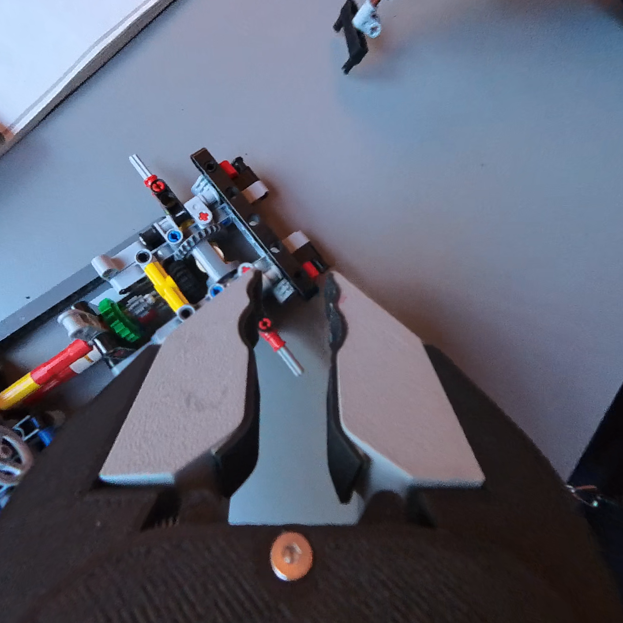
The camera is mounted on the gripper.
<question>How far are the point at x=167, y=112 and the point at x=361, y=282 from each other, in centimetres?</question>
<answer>about 14.4 centimetres</answer>
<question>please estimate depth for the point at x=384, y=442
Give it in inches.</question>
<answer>about 2.8 inches</answer>
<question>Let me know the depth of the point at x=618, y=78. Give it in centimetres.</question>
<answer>about 23.5 centimetres</answer>
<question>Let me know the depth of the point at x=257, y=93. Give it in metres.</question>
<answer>about 0.203 metres</answer>
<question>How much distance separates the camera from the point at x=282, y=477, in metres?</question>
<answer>about 0.169 metres</answer>
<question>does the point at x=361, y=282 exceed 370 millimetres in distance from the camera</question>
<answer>no</answer>
